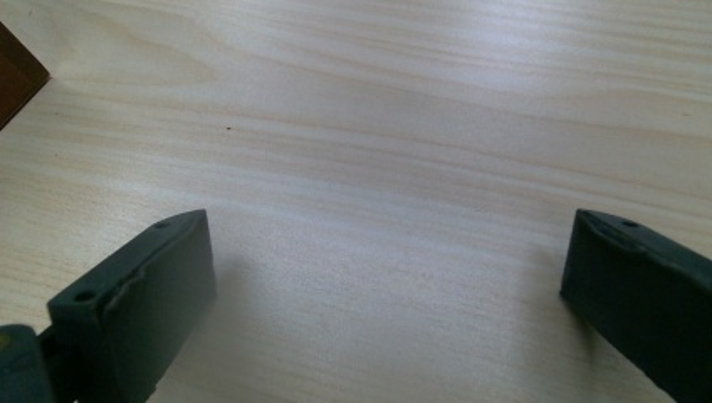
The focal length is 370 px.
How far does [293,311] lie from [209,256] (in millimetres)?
29

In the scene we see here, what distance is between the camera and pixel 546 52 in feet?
0.458

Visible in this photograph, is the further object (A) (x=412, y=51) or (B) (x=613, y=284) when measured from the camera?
(A) (x=412, y=51)

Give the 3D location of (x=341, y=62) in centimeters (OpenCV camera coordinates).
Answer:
(-0.5, -5.3, 13.9)

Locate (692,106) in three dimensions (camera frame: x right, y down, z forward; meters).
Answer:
(0.119, -0.033, 0.128)

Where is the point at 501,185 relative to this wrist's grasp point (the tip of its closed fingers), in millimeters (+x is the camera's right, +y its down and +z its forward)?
(37, -11, 3)

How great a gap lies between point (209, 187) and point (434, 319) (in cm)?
7.9

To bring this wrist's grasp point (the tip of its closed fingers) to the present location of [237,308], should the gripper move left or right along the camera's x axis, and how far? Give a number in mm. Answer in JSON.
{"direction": "left", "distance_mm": 41}

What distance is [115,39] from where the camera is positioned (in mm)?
145

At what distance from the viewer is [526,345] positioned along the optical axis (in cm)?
9.3

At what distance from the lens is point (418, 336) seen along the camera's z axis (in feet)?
0.313

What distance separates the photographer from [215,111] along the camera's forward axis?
130 mm

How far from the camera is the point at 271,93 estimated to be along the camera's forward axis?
133 millimetres

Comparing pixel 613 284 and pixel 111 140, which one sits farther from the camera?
pixel 111 140

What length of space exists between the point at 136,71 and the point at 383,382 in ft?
0.455

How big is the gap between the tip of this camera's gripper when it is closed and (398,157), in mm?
23

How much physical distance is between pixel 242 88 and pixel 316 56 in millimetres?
31

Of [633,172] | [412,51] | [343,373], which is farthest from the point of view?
[412,51]

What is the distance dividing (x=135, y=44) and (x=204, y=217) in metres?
0.104

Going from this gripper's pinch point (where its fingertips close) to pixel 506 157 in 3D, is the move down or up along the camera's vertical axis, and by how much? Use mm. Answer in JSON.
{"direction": "up", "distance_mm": 21}

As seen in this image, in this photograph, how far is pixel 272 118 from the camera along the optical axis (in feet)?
0.420

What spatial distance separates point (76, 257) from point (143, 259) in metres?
0.063

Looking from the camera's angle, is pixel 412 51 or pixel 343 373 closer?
pixel 343 373

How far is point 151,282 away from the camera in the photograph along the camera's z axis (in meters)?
0.064

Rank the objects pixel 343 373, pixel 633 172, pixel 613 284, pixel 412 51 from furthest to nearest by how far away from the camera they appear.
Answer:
pixel 412 51
pixel 633 172
pixel 343 373
pixel 613 284

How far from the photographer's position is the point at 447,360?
0.093 meters

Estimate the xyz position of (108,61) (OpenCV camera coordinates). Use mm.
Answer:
(-96, -54, 140)
